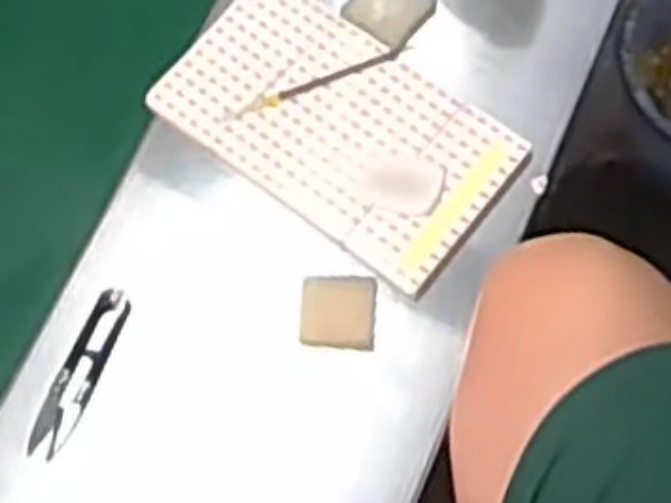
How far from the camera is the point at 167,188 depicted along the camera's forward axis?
0.75m

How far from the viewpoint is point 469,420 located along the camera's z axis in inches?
27.27

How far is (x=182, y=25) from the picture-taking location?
82.7 cm

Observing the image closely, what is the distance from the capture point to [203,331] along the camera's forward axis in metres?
0.73

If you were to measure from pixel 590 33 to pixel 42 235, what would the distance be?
1.225 ft

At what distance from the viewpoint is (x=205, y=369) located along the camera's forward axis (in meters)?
0.72

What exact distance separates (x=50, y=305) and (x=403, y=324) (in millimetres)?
214

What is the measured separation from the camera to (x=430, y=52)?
0.78m

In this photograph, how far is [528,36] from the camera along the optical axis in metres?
0.79

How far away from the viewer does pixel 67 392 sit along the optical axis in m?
0.71

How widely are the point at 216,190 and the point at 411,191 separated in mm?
119

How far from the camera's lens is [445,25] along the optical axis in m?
0.79

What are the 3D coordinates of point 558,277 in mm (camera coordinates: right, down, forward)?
(124, 14, 678)

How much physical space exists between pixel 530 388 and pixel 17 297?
0.32 metres

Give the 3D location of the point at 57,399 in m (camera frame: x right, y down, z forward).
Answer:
(-0.160, 0.085, 0.713)

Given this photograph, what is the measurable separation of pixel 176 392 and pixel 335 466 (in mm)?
103

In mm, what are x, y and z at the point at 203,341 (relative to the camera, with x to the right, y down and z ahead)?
(-78, 53, 724)
